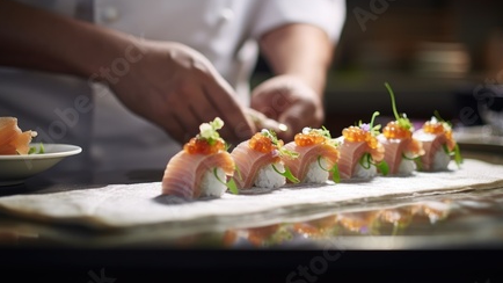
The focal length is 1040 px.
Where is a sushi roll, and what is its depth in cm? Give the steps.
Location: (400, 143)
Endpoints: (387, 84), (405, 174)
Size in the image = sqrt((405 - 387)^2 + (174 - 84)^2) = 92 px
Actual size ≈ 10.0 cm
Depth = focal length * actual size / size in the image = 1040 * 10.0 / 92 = 113.0 cm
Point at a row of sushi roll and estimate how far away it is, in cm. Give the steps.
Location: (308, 155)
Endpoints: (165, 172), (454, 142)
Size in the image = sqrt((454 - 165)^2 + (172 - 142)^2) = 291 px
Actual size ≈ 29.5 cm
Depth = focal length * actual size / size in the image = 1040 * 29.5 / 291 = 105.4 cm
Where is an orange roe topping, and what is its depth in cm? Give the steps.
Location: (203, 146)
Endpoints: (183, 146), (224, 146)
Size in the image = 224 - 183 = 41 px
Actual size ≈ 3.8 cm
Depth = focal length * actual size / size in the image = 1040 * 3.8 / 41 = 96.4 cm
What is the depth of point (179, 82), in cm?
117.0
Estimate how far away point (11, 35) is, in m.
1.203
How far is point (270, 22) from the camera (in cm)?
151.9
